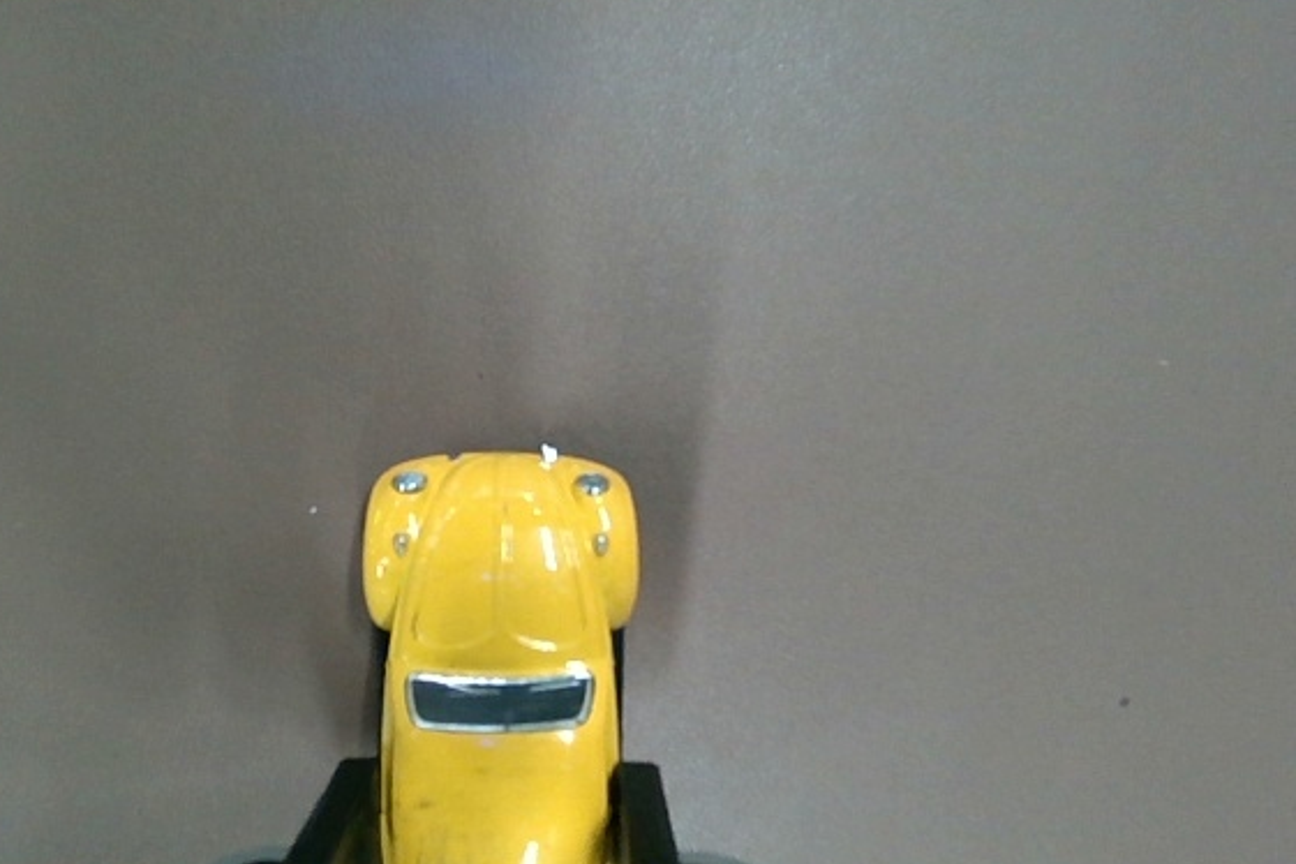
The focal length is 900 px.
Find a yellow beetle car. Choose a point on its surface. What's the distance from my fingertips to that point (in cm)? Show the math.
Where the fingertips would meet: pixel (503, 811), depth ≈ 16.4 cm
Yellow beetle car: pixel (497, 553), depth ≈ 14.2 cm
Ahead = object depth - fingertip depth = 14.2 - 16.4 = -2.2 cm
Right of the fingertips ≈ 0.1 cm
Down from the fingertips ≈ -4.9 cm
Total distance = sqrt(ahead^2 + right^2 + down^2) = sqrt((-2.2)^2 + 0.1^2 + (-4.9)^2) = 5.4 cm
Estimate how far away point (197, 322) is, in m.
0.16
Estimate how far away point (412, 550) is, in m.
0.14
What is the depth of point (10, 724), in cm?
16.6
